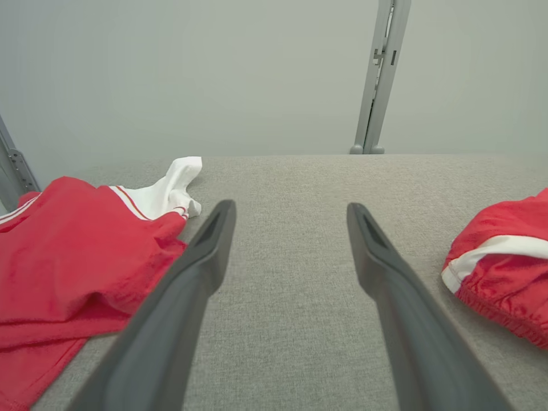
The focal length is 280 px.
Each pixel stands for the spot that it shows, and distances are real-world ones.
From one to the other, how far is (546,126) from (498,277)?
0.983 meters

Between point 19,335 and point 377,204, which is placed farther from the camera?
point 377,204

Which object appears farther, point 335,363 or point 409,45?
point 409,45

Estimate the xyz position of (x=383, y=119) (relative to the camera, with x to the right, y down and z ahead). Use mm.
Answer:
(318, -251, 786)

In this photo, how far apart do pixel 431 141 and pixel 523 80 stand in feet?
0.954

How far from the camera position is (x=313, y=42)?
666 millimetres

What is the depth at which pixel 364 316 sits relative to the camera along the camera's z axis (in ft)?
0.726

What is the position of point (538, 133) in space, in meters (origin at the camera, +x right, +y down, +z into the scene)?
(0.843, -0.230, 0.827)

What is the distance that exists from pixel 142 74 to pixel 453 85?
0.826m

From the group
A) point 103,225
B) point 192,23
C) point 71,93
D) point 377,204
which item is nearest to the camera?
point 103,225

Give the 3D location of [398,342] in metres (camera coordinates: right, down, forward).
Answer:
(0.029, 0.032, 0.064)

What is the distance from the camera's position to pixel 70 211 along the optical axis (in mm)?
268

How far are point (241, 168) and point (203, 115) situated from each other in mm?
410

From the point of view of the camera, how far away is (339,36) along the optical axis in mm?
662

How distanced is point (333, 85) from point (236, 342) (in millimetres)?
697

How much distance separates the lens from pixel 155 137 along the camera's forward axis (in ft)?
2.555

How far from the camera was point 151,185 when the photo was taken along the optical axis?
0.380 metres

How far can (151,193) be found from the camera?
34.6cm

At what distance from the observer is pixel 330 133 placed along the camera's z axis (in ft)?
2.645

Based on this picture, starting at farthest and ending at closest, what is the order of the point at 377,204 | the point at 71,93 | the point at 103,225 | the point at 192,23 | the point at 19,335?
the point at 71,93 > the point at 192,23 > the point at 377,204 > the point at 103,225 > the point at 19,335

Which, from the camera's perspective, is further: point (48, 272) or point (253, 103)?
point (253, 103)

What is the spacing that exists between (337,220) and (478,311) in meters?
0.151

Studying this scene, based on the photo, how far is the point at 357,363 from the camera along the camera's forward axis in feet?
0.639
